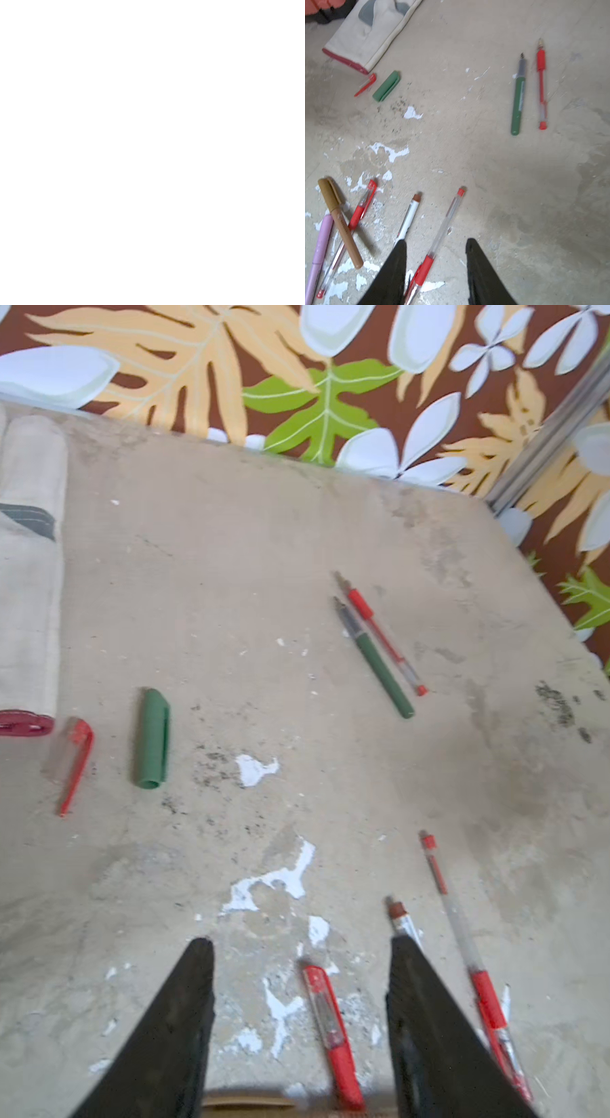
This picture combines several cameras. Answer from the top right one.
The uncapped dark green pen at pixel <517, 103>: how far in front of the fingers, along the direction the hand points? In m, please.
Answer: 0.173 metres from the fingertips.
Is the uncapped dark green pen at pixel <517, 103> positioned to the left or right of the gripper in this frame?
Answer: I'd say right.
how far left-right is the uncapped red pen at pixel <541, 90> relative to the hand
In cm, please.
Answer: It's 14.5 centimetres to the right.
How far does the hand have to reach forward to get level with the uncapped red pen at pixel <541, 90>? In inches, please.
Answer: About 7.2 inches, forward only.
